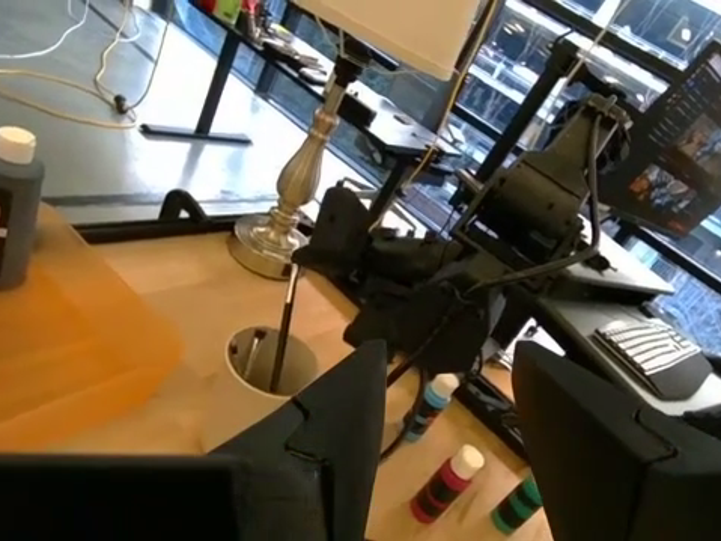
### How much farther away does point [706, 89] sit than the cup at [267, 362]?
That's about 44.9 cm.

### the depth at the paintbrush at [283, 335]?
Maybe 46.4 cm.

### Which is nearer in depth, point [56, 270] or point [652, 377]?
point [56, 270]

